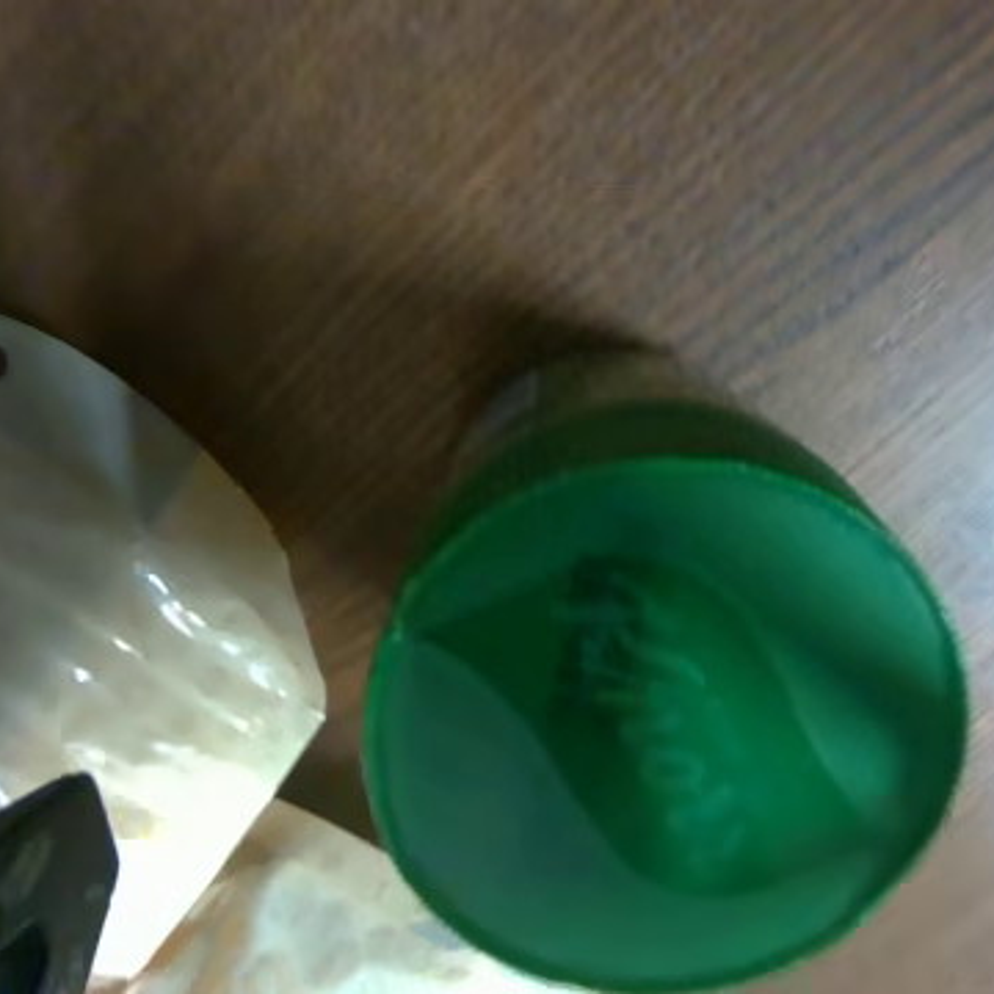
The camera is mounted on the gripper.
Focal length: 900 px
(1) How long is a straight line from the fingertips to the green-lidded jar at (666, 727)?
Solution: 14 millimeters.
